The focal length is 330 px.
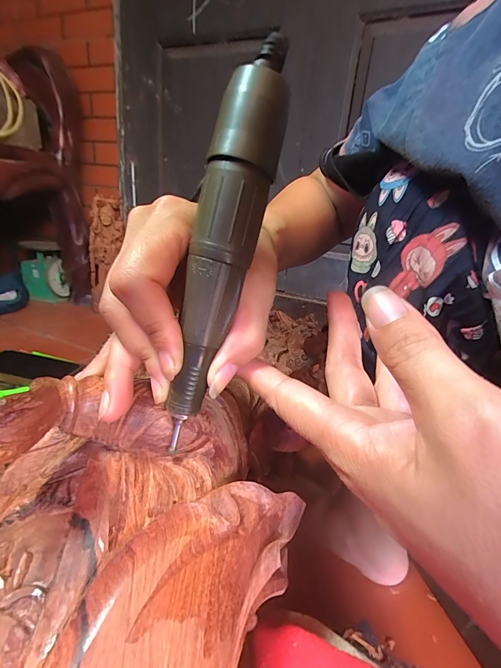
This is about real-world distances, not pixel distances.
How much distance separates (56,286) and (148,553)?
3.976 feet

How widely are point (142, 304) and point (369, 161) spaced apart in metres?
0.22

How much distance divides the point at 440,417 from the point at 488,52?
8.31 inches

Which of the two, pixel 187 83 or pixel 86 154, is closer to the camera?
pixel 187 83

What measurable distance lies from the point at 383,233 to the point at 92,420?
224 mm

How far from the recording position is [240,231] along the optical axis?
132mm

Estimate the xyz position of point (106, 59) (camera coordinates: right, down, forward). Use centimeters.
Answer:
(-38.1, -72.7, 87.2)

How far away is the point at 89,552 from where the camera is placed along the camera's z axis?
0.395 feet

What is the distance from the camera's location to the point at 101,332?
944mm

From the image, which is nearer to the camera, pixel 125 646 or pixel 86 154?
pixel 125 646

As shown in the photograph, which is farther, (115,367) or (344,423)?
(115,367)

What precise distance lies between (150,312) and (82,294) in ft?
3.82

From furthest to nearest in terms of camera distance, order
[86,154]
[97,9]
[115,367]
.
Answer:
1. [86,154]
2. [97,9]
3. [115,367]

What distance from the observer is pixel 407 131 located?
0.20 m

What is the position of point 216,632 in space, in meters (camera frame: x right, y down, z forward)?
(-0.012, 0.104, 0.115)

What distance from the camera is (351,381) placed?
147 millimetres

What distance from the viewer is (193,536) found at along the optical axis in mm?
130

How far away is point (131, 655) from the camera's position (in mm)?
100

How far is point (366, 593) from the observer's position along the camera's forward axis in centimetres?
36.5

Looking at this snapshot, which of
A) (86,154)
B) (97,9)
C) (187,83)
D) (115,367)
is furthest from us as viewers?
(86,154)

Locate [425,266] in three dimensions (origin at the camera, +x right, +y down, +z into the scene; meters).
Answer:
(0.120, -0.046, 0.225)

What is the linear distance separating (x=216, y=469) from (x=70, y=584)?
2.70 inches

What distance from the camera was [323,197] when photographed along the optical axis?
1.004ft
